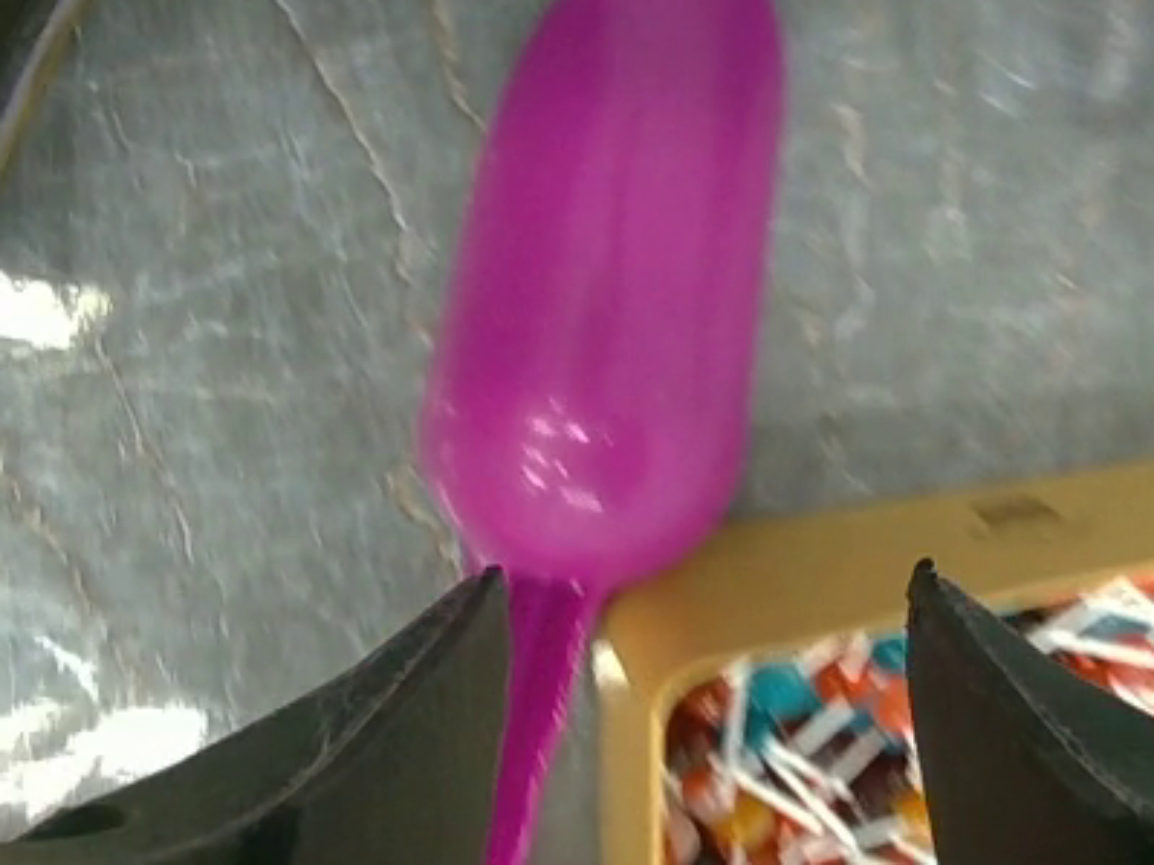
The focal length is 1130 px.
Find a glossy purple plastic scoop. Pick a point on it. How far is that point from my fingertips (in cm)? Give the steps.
Where the fingertips would meet: pixel (709, 615), depth ≈ 14.9 cm
Glossy purple plastic scoop: pixel (585, 412), depth ≈ 18.7 cm
Ahead = object depth - fingertip depth = 18.7 - 14.9 = 3.8 cm
Right of the fingertips ≈ -2.1 cm
Down from the fingertips ≈ -2.8 cm
Total distance = √(ahead² + right² + down²) = √(3.8² + (-2.1)² + (-2.8)²) = 5.2 cm
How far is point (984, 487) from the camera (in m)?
0.269
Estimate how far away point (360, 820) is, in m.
0.088
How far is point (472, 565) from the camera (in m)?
0.233
